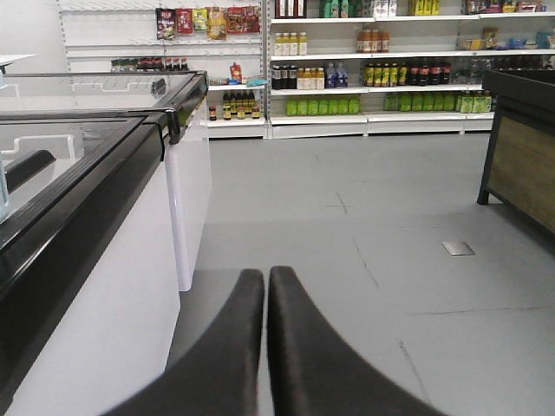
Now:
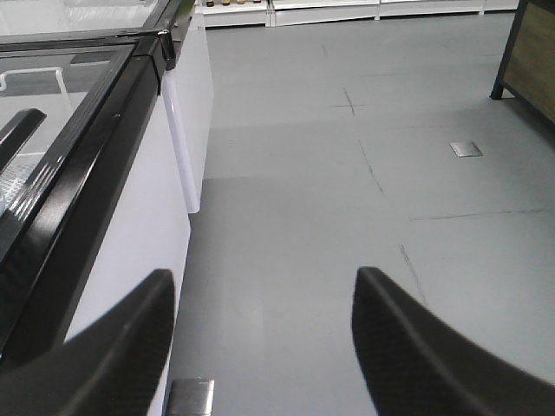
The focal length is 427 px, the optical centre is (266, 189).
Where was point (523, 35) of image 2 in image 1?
[501, 145]
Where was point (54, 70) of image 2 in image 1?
[65, 137]
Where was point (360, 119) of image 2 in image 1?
[352, 218]
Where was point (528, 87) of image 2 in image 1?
[511, 191]
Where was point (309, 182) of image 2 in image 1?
[303, 275]
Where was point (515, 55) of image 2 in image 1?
[496, 163]
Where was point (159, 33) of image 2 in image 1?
[166, 110]
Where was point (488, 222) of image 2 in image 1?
[487, 318]
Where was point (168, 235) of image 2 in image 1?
[157, 300]
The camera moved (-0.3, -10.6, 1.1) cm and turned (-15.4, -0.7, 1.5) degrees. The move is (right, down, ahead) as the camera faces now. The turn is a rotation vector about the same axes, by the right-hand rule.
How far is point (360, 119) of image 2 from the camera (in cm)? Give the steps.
Same point in image 1: (352, 218)
Lens distortion: small
Corrected for the turn = (352, 218) rotated by (15.4, 0.7, -1.5) degrees = (358, 100)
Shift in y = 100 − 119 = -19 px
Pixels from centre = 100 − 189 = -89 px
Depth = (focal length × move down − pixels from centre × move ahead) ÷ shift = (427 × (-10.6) − (-89) × 1.1) ÷ (-19) = (-4526.2 − (-97.9)) ÷ (-19) = -4428.3 ÷ (-19) = 233.1 cm
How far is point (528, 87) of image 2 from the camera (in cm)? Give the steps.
Same point in image 1: (511, 191)
Lens distortion: small
Corrected for the turn = (511, 191) rotated by (15.4, 0.7, -1.5) degrees = (526, 66)
Shift in y = 66 − 87 = -21 px
Pixels from centre = 66 − 189 = -123 px
Depth = (focal length × move down − pixels from centre × move ahead) ÷ shift = (427 × (-10.6) − (-123) × 1.1) ÷ (-21) = (-4526.2 − (-135.3)) ÷ (-21) = -4390.9 ÷ (-21) = 209.1 cm
